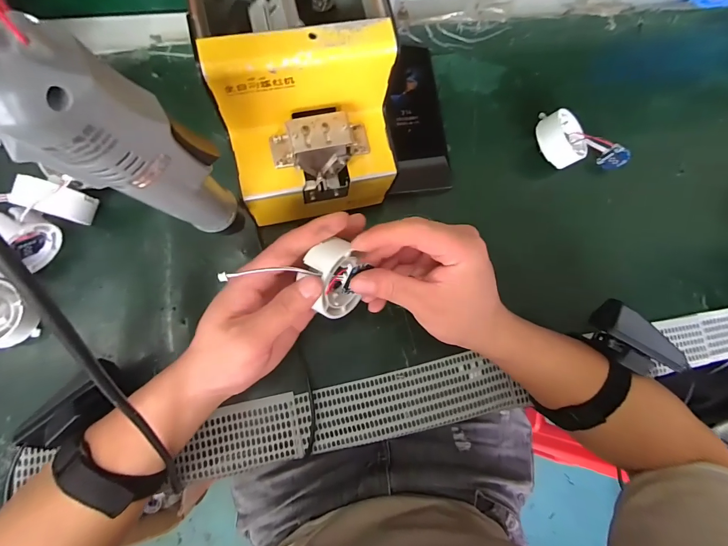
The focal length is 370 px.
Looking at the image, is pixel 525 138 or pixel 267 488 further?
pixel 267 488

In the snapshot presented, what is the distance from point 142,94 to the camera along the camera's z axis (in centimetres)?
13.5

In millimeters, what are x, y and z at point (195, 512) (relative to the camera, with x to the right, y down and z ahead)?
(-448, 635, 976)

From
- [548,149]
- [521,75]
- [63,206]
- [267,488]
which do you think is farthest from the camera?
[267,488]

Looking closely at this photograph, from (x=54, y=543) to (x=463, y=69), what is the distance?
528 mm

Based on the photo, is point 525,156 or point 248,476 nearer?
point 525,156

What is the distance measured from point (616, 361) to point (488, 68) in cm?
32.6

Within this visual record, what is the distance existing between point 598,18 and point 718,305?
34.7 centimetres

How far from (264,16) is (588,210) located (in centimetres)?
36.9

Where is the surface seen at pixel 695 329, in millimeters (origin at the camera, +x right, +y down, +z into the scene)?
(352, 60, 390)

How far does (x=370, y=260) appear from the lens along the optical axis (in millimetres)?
251

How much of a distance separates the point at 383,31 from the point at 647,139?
365 mm

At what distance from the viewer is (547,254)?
39.8 centimetres

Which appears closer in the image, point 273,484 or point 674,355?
point 674,355

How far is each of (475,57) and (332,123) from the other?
0.238m

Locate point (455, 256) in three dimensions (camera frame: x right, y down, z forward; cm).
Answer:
(6.0, -1.1, 24.0)

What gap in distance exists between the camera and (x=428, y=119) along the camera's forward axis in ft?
1.256

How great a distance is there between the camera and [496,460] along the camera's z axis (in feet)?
1.616

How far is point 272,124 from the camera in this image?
27.7cm

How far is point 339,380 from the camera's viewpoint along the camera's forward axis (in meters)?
0.338

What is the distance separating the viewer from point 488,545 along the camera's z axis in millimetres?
328

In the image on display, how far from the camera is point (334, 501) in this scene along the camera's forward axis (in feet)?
1.437

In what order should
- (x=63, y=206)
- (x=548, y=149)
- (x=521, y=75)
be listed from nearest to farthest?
(x=63, y=206) → (x=548, y=149) → (x=521, y=75)
